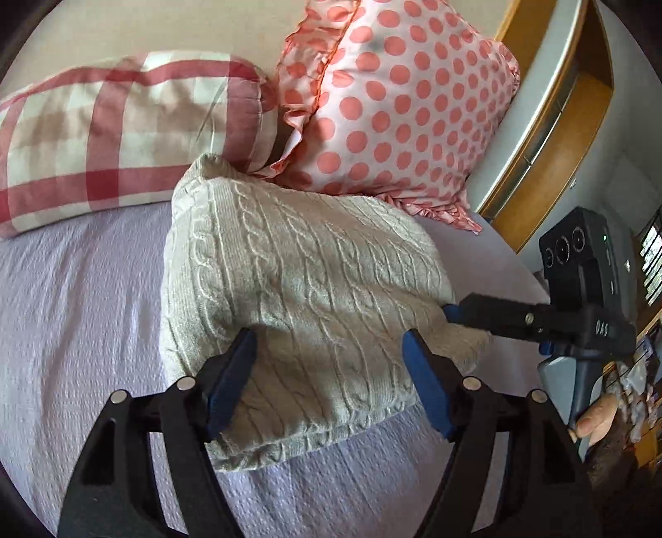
How far away does point (515,374) sit from the point where this was shot? Report lengths in centimetres. Roughly 22.6 centimetres from the viewpoint.
How far away does the pink polka-dot pillow @ (393,104) sit from the point where this was shot? Report lengths in centimetres. Roughly 25.7 centimetres from the viewpoint.
How far away does point (414,217) sit from the point where this was shot? Report lengths in centimetres. Roughly 41.5 centimetres from the viewpoint.
How far away does point (238,420) sit from the point where this was shot? Report lengths in centimetres. Roughly 8.4 centimetres from the viewpoint.
How far away does point (226,153) sit from the point where this was shot? Report lengths in centimetres. Roughly 20.3 centimetres from the viewpoint.
How far away does point (164,215) sit from the point where this was shot? Report lengths in centimetres. Roughly 20.4 centimetres from the viewpoint.
Point (361,219) — depth? Report lengths in centimetres. Roughly 22.5 centimetres from the viewpoint.
